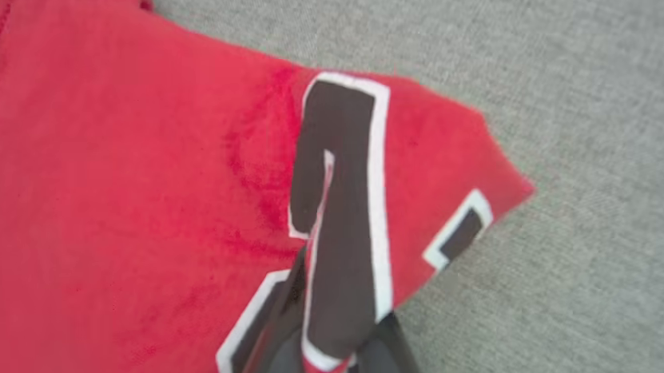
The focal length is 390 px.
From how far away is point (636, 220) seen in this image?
10.6 cm

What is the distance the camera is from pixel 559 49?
124 millimetres

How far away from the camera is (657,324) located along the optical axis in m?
0.098

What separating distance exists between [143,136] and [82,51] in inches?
1.74

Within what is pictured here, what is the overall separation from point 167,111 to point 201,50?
2.4 centimetres

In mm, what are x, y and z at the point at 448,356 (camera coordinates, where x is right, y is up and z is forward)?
(32, -47, 105)

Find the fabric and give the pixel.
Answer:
(46, 195)

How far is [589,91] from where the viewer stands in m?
0.118

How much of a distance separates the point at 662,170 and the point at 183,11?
0.169 m

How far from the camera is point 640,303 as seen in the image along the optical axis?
0.100 m

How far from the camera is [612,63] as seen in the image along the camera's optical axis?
0.392ft

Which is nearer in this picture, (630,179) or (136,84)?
(630,179)

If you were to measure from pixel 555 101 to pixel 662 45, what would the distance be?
0.036 m

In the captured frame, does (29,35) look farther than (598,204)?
Yes

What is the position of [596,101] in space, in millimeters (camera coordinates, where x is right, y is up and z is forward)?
(76, 25, 117)

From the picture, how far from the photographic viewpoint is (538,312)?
4.09 inches

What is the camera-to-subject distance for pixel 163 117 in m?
0.134
